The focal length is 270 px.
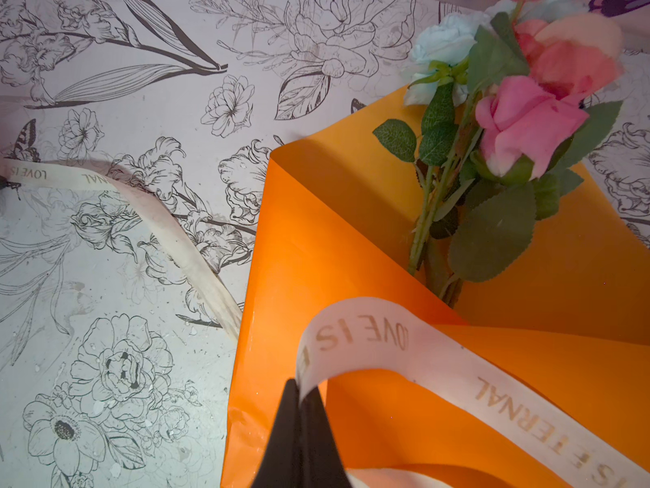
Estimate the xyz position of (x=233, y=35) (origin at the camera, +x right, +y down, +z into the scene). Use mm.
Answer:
(-101, -214, 287)

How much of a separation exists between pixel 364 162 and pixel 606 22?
0.164 meters

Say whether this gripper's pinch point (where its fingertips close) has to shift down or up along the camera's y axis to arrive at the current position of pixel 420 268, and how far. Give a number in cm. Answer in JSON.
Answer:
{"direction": "up", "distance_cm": 3.0}

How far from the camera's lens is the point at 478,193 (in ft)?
0.726

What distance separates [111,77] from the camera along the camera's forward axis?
0.286 m

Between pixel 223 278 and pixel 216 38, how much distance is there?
9.69 inches

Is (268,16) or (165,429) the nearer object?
(165,429)

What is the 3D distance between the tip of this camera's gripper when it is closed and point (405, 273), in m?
0.140

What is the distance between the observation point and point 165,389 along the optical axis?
0.256 meters

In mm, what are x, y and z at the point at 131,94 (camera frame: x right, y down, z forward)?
(-218, -156, 284)

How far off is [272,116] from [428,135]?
0.152m

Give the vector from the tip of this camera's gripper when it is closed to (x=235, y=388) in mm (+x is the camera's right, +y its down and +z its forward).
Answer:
(-68, 68, 137)

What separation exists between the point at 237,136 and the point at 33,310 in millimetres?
280

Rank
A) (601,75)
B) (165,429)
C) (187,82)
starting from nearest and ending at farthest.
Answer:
1. (601,75)
2. (165,429)
3. (187,82)

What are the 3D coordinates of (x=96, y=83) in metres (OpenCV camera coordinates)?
(-0.262, -0.172, 0.286)

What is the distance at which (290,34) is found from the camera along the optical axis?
285mm

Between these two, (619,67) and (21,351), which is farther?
(21,351)

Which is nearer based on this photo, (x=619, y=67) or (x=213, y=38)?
(x=619, y=67)

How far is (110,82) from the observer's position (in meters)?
0.286

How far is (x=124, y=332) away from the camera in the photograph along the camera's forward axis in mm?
261

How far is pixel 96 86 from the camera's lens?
11.26 inches

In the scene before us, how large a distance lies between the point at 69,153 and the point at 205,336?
0.249m

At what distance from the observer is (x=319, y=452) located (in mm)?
65

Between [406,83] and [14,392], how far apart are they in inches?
19.68

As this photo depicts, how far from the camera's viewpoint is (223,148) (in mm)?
276

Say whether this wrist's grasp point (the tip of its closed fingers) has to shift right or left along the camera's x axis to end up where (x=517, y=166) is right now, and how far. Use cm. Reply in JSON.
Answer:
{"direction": "right", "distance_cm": 13.2}

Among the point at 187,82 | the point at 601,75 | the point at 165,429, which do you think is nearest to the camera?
the point at 601,75
